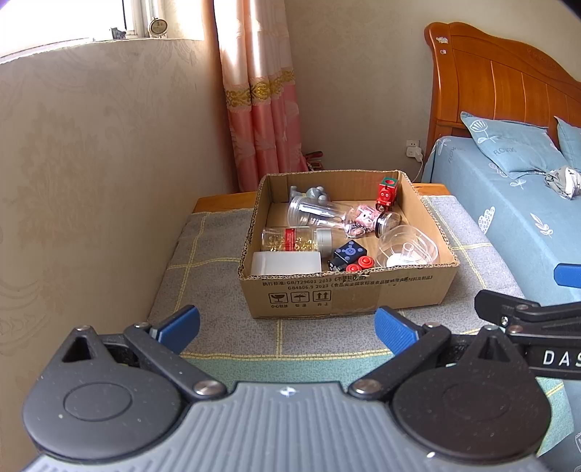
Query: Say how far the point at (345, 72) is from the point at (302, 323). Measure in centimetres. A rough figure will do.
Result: 128 centimeters
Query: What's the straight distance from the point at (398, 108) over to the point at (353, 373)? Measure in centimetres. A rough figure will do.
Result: 140 centimeters
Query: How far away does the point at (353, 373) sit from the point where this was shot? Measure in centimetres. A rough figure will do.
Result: 27 centimeters
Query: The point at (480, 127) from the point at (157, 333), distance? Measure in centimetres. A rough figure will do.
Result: 143 centimeters
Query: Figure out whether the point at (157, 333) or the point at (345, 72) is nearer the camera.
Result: the point at (157, 333)
